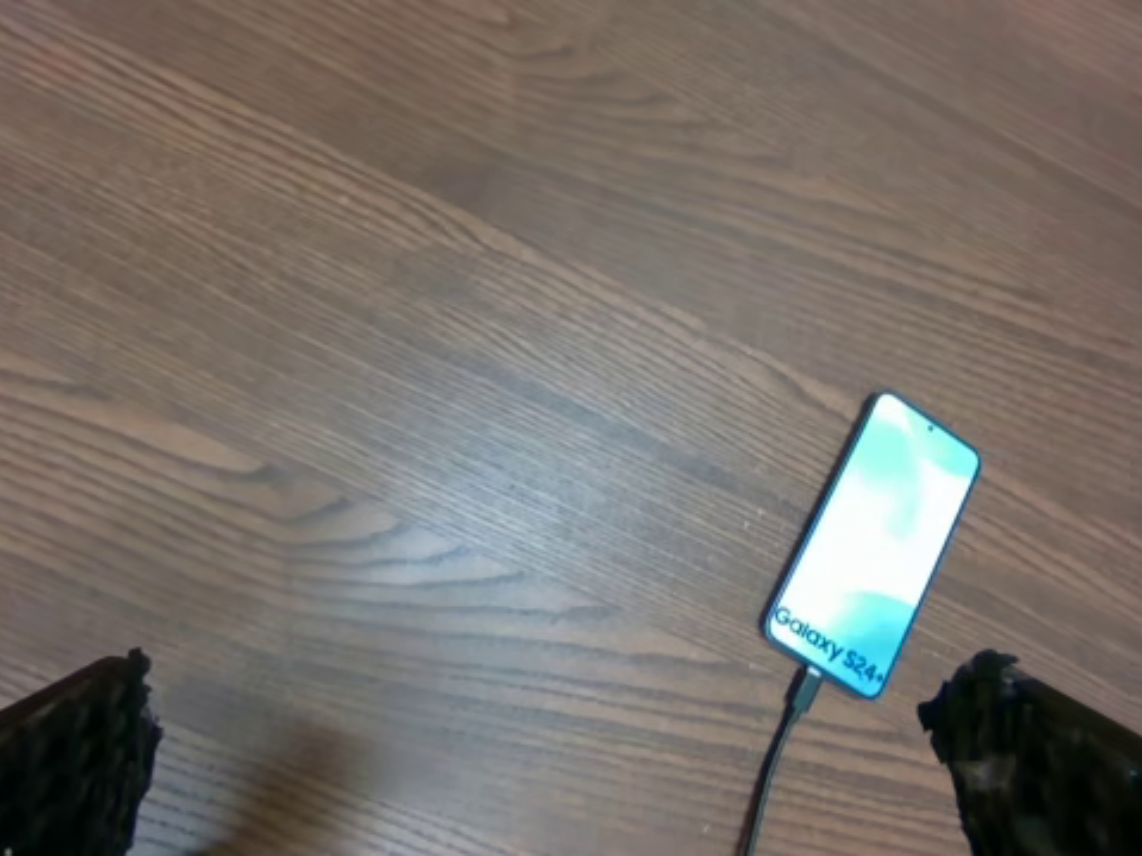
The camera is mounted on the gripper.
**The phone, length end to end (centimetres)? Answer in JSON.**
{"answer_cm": 15.4}

